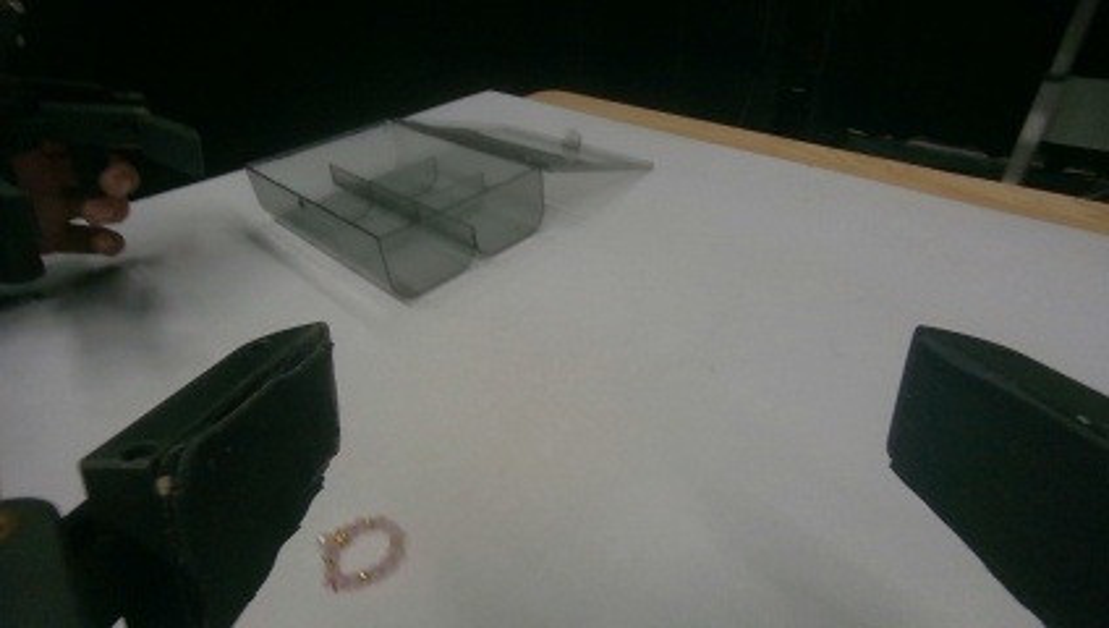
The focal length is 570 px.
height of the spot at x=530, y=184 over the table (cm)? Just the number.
4
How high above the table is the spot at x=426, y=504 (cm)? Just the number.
0
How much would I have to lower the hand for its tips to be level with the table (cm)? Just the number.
11
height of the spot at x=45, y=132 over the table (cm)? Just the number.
10
